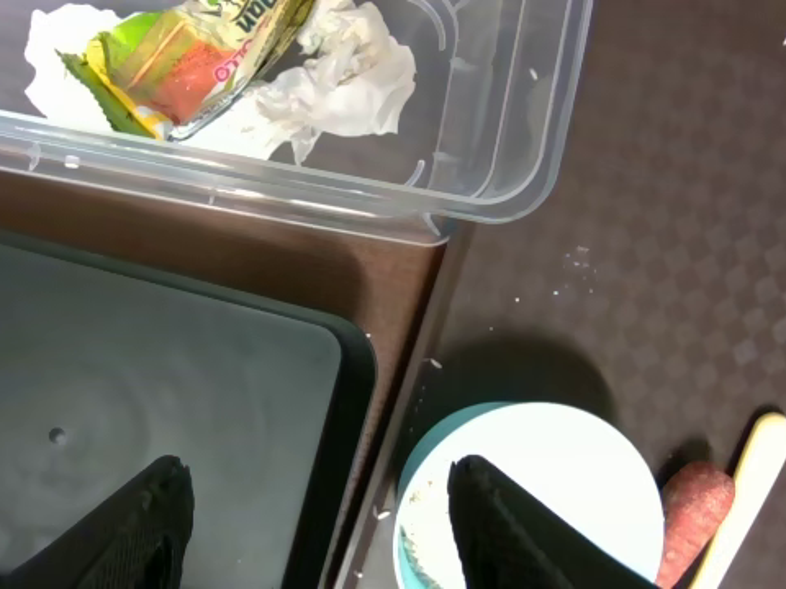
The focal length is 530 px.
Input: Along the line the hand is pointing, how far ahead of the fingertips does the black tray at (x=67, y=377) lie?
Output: About 14.2 cm
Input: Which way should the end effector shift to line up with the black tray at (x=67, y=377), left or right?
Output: Left
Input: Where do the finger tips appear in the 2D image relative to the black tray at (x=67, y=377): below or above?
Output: Below
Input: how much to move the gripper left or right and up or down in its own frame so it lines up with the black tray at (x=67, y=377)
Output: Left 12.0 cm, down 7.6 cm
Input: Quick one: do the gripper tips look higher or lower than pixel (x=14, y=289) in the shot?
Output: Lower
